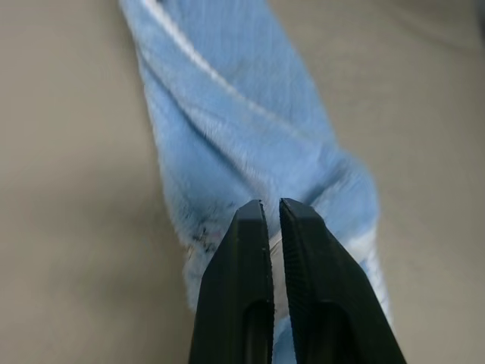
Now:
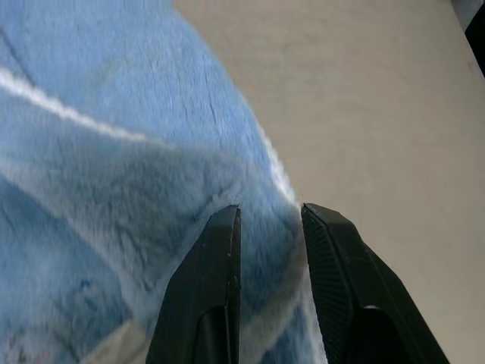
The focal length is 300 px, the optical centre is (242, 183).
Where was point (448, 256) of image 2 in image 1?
[457, 220]
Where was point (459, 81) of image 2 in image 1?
out of view
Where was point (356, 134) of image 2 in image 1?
[399, 133]
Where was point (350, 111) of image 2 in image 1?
[396, 118]
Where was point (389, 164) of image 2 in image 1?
[422, 156]
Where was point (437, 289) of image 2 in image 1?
[446, 237]
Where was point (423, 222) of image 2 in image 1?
[442, 196]
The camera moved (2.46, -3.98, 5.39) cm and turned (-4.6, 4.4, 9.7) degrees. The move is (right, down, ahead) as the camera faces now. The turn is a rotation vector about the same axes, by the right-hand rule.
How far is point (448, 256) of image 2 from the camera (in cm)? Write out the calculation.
Match in image 1: (457, 220)
Lens distortion: small
Corrected for the turn = (457, 220) rotated by (4.6, -4.4, -9.7) degrees = (425, 162)
Parallax in y = 162 - 256 = -94 px
Pixels from centre = 162 - 183 = -21 px
Depth = (focal length * move down - pixels from centre * move ahead) / parallax = (300 * (-3.98) - (-21) * 5.39) / (-94) = (-1194 - (-113.19)) / (-94) = -1080.81 / (-94) = 11.5 cm
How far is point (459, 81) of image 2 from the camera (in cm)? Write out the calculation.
Match in image 1: out of view, so can't triangulate
Depth: about 16.5 cm
